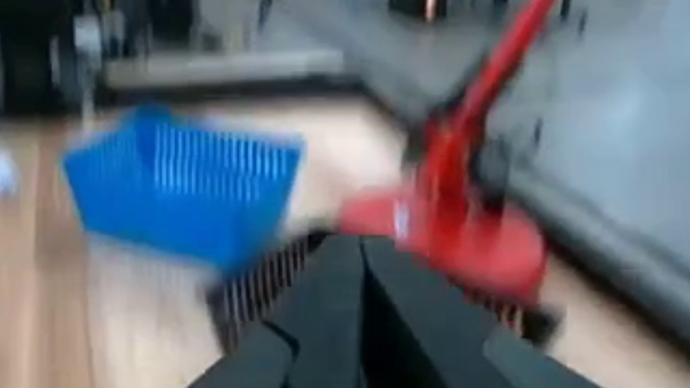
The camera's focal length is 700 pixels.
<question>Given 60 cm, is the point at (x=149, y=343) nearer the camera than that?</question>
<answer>Yes</answer>
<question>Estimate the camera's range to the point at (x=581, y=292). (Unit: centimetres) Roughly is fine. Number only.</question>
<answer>49</answer>
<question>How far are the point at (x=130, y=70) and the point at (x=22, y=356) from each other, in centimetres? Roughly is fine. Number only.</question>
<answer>50</answer>
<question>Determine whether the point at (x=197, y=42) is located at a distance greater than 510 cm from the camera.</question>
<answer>No</answer>
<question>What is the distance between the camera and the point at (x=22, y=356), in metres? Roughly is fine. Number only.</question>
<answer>0.38</answer>
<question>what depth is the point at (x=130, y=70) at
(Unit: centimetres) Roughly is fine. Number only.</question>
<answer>81</answer>
